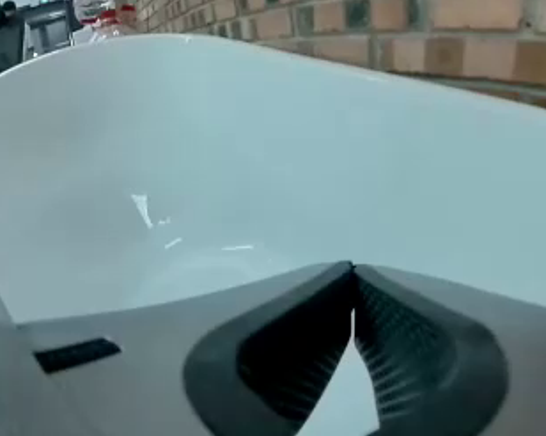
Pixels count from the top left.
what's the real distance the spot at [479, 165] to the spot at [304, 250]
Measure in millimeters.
approximately 372 mm
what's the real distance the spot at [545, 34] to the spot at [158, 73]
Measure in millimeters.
approximately 794 mm
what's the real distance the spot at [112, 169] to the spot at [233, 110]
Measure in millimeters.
approximately 371 mm
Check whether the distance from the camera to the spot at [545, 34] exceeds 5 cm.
yes
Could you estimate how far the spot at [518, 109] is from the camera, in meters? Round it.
approximately 0.17 m
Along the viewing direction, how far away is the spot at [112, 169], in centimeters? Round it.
approximately 68 cm
